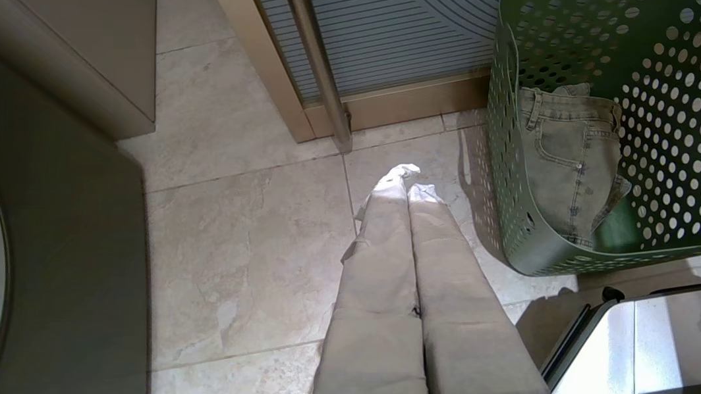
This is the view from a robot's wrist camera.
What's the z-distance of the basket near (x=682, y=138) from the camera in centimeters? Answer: 54.9cm
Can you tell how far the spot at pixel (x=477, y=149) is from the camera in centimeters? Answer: 81.0cm
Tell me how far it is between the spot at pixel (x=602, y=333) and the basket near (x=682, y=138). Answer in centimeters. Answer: 30.5cm
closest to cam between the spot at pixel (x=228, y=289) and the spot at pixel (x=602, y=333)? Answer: The spot at pixel (x=602, y=333)
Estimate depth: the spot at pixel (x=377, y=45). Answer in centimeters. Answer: 64.4cm
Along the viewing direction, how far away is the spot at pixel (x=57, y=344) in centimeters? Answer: 50.4cm
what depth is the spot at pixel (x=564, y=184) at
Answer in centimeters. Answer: 67.6cm
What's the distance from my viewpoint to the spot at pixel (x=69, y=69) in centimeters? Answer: 65.6cm
